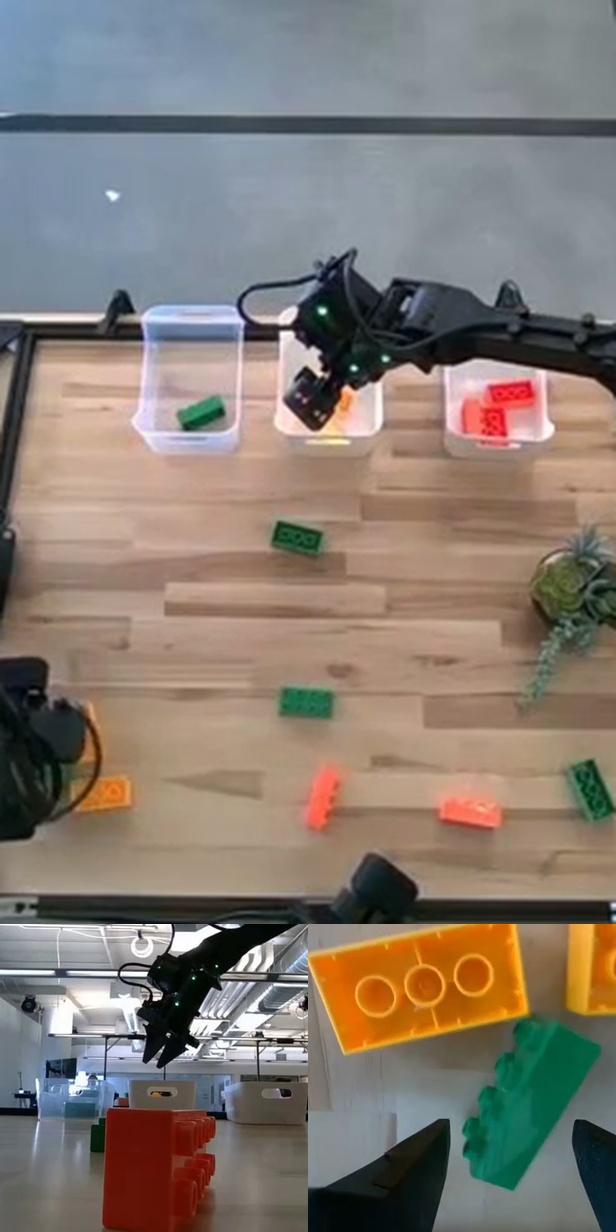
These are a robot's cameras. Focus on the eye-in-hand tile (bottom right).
Right now, the green block near (x=528, y=1103) is 14 mm from the gripper tips.
